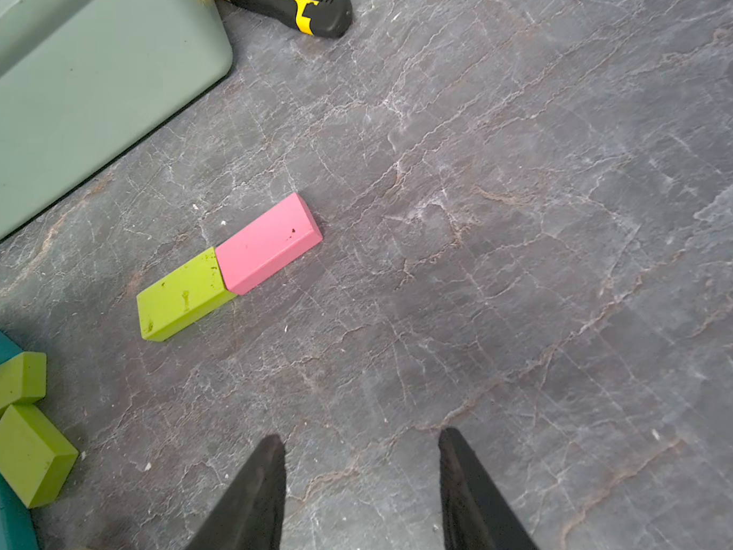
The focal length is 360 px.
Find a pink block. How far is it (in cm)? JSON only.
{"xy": [280, 236], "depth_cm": 20.3}
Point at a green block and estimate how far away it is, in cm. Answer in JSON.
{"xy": [32, 453], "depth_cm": 21.8}
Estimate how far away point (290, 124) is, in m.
0.246
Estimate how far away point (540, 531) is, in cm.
14.2
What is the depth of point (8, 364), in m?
0.248
